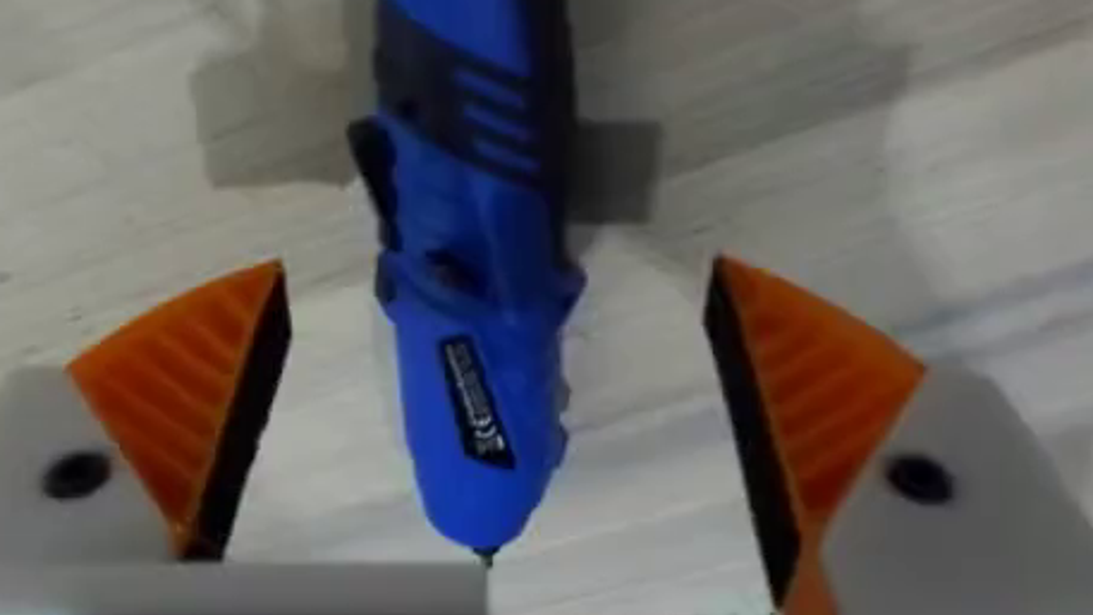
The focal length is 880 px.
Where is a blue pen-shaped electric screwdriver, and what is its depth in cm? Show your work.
Pixel: (465, 238)
Edge pixels: (378, 219), (565, 208)
Size in pixels = sqrt((565 - 378)^2 + (219 - 208)^2) = 187 px
Physical size ≈ 4.6 cm
Depth = focal length * physical size / size in pixels = 880 * 4.6 / 187 = 21.6 cm
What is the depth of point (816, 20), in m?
0.224
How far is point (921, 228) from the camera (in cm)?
26.1
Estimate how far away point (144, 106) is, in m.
0.233
